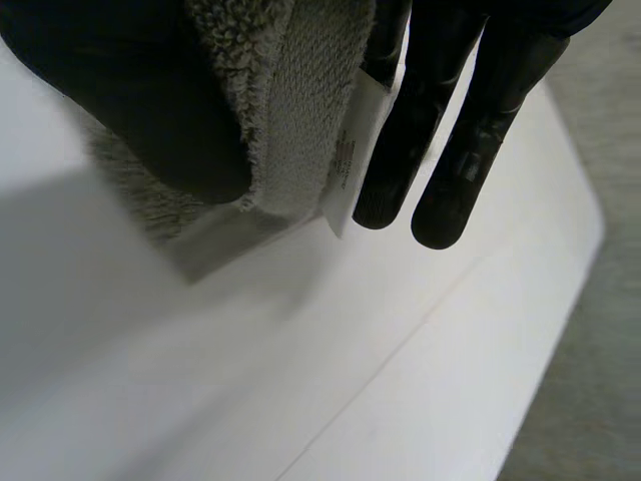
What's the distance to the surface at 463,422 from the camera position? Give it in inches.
10.7 inches
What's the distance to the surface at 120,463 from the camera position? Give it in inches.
5.8 inches
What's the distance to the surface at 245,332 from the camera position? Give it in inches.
7.5 inches
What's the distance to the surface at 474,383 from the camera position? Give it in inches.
11.4 inches
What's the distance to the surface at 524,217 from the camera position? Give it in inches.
16.3 inches
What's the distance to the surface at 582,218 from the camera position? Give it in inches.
21.2 inches
